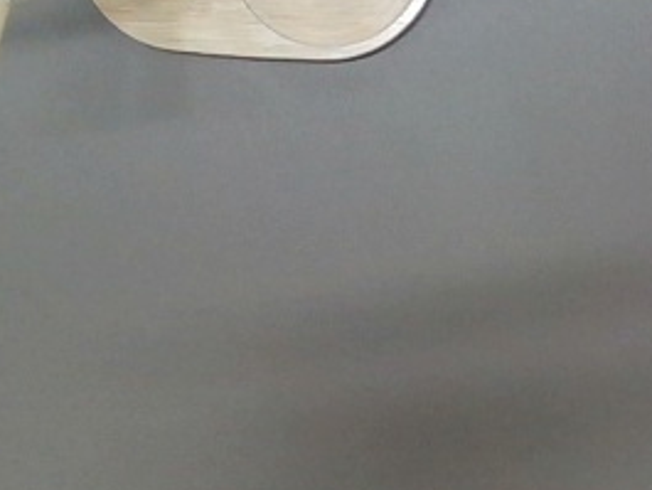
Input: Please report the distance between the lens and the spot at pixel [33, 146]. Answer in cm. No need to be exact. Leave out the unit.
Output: 62
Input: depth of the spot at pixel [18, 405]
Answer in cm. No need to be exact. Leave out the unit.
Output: 65
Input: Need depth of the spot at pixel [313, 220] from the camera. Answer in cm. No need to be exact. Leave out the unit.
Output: 60
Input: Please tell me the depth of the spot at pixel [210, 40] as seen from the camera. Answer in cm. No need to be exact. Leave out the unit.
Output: 58
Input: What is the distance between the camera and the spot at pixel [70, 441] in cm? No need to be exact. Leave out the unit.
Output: 65
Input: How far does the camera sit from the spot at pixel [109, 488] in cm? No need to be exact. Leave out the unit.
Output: 65
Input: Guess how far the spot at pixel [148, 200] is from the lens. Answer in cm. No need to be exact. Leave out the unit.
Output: 61
